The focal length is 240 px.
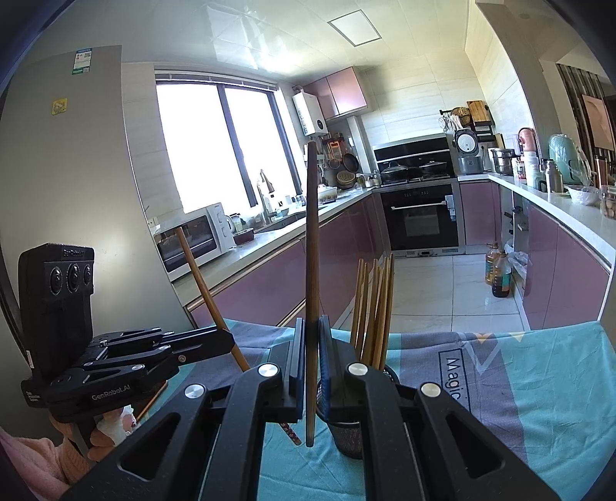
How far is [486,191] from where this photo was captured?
171.4 centimetres

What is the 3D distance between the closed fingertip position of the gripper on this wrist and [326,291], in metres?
1.502

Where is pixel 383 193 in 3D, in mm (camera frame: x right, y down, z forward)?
(778, -778, 2335)

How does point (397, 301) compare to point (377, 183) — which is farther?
point (377, 183)

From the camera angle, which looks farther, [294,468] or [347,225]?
[347,225]

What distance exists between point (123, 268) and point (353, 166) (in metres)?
2.853

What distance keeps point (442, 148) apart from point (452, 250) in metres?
1.147

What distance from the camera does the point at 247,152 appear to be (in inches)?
76.79

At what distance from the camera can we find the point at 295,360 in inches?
3.35

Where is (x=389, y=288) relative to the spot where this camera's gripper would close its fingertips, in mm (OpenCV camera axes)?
(84, -14, 115)

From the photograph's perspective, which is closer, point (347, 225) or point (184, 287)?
point (184, 287)

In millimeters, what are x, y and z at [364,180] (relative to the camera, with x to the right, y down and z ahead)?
(662, -1048, 2702)

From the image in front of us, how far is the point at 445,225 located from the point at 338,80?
208.9 cm

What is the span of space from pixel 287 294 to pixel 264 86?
225.7 centimetres

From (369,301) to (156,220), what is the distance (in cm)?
130.0

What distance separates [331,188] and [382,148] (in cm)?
99.1

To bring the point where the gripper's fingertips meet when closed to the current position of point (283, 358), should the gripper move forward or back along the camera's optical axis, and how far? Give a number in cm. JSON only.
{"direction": "back", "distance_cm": 4.2}

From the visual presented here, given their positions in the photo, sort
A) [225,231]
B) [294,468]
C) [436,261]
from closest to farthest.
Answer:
[294,468] → [225,231] → [436,261]

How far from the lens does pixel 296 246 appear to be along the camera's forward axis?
1222mm

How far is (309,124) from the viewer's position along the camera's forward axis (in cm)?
234.3

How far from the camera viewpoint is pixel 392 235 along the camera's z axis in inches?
97.51

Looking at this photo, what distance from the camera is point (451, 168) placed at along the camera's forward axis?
6.639ft

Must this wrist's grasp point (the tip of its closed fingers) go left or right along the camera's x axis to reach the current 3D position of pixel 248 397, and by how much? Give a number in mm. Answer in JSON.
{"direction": "left", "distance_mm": 20}

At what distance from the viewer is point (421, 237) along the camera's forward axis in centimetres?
231.5

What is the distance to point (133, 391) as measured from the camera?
89 millimetres

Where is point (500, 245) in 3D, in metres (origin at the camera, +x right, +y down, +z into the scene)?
(1.746, -0.197, 1.634)

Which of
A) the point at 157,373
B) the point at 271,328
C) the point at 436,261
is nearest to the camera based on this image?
the point at 157,373
